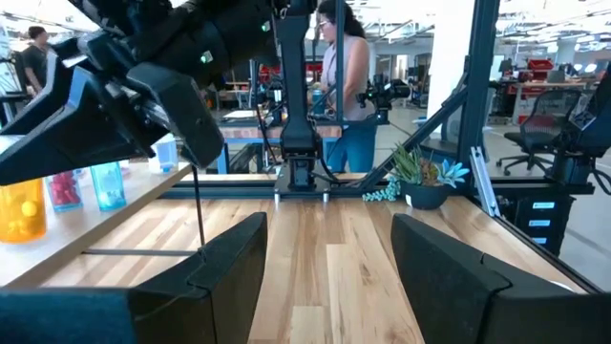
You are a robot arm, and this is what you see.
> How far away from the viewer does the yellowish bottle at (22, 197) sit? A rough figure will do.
206 mm
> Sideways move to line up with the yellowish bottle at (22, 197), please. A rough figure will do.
left by 203 mm
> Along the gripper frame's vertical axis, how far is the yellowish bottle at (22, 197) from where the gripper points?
down by 29 mm
